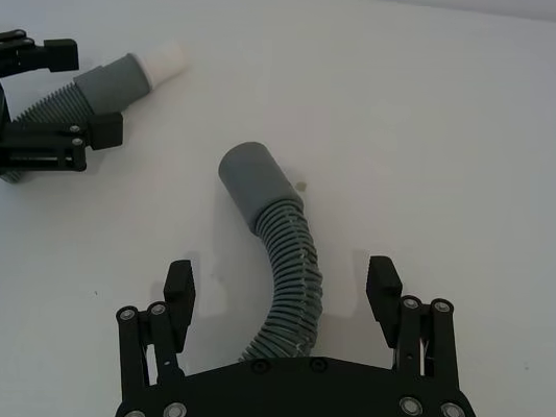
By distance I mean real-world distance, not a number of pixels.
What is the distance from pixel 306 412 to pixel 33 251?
0.528 ft

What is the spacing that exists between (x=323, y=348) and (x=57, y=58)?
0.701 feet

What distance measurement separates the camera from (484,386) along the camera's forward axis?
0.499 ft

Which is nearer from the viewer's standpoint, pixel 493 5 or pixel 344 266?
pixel 344 266

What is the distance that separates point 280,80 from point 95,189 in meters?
0.12

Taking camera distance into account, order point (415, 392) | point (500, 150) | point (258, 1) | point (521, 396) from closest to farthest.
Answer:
point (415, 392) → point (521, 396) → point (500, 150) → point (258, 1)

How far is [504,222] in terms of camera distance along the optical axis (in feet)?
0.61

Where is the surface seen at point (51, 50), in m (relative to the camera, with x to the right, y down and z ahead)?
(-0.126, -0.088, 0.226)

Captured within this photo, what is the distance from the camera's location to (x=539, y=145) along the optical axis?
0.674 ft

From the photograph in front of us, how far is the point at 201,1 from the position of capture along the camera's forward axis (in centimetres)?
28.8

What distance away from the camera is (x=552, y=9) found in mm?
266

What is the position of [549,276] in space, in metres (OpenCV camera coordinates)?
(0.113, 0.029, 0.172)

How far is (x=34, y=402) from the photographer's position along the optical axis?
16.3 centimetres

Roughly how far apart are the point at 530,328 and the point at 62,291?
0.659 ft

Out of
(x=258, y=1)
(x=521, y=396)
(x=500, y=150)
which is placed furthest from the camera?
(x=258, y=1)

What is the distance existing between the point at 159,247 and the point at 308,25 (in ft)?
0.56

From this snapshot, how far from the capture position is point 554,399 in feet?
0.49

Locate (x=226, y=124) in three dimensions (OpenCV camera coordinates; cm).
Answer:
(-2.8, -4.6, 22.5)

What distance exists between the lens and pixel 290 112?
0.744 feet

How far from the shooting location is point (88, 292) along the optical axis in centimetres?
18.3

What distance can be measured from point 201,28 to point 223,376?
23.1 centimetres

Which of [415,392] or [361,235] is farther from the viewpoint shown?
[361,235]
